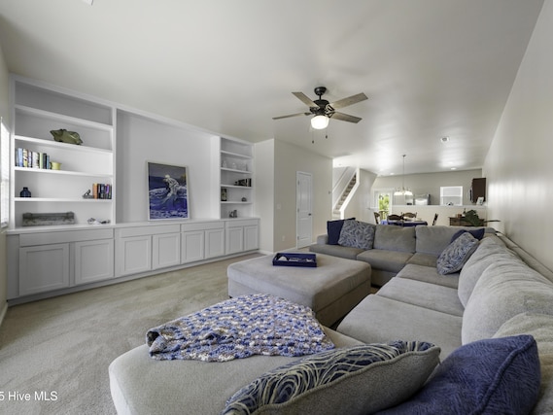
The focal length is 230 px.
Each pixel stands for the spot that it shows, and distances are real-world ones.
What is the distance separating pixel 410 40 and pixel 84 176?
4.40 metres

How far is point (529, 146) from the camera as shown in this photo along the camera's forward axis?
6.67 ft

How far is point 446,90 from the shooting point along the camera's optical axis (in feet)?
9.88

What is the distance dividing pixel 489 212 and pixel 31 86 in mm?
8497

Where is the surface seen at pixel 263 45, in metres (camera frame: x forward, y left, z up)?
(2.21, 0.12, 1.55)

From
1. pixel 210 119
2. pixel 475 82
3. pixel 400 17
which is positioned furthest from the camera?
pixel 210 119

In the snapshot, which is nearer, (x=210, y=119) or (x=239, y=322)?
(x=239, y=322)

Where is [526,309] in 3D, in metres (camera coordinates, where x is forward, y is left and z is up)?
(0.87, -0.96, -0.39)

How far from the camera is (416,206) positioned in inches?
290

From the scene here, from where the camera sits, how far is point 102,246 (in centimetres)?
325

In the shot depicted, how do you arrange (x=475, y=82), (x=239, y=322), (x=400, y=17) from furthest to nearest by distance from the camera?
(x=475, y=82)
(x=400, y=17)
(x=239, y=322)

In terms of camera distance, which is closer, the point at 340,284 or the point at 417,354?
the point at 417,354

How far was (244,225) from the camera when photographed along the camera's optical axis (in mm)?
5212

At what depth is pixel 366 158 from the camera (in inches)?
294

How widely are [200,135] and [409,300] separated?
181 inches

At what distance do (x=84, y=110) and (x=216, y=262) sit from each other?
10.6ft

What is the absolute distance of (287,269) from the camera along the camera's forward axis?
7.97ft

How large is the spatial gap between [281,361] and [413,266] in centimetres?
222

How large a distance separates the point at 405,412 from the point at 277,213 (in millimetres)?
4906

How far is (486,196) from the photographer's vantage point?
6.22 meters

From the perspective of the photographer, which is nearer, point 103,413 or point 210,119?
point 103,413

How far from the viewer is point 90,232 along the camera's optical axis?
3.15 m

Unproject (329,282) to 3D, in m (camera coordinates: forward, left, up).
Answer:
(2.12, -0.50, -0.69)
